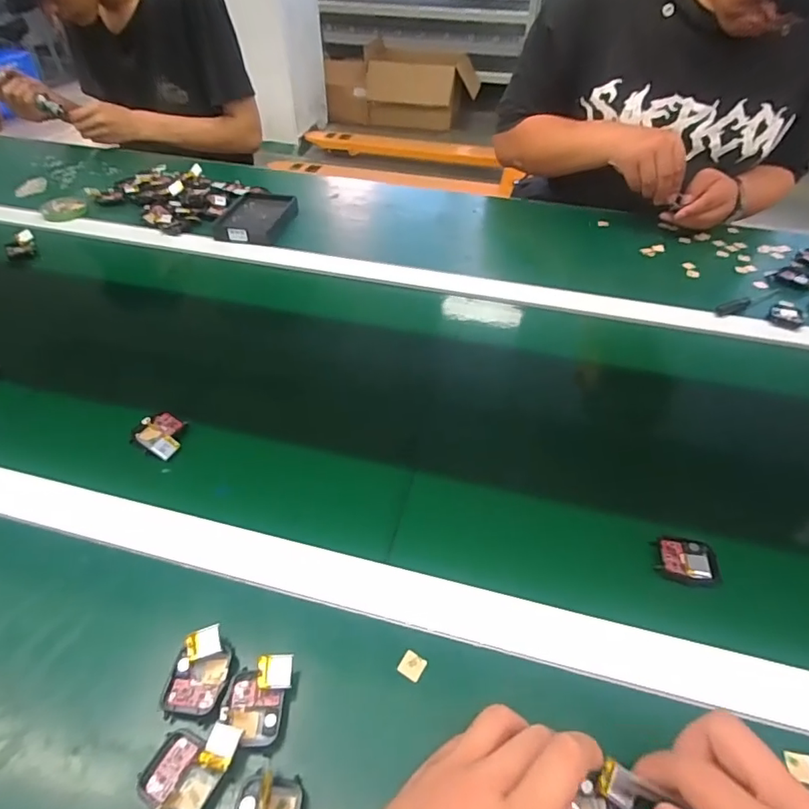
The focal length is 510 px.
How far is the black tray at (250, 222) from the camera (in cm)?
81.0
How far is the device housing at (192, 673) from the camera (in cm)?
33.9
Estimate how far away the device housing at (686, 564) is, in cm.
40.6
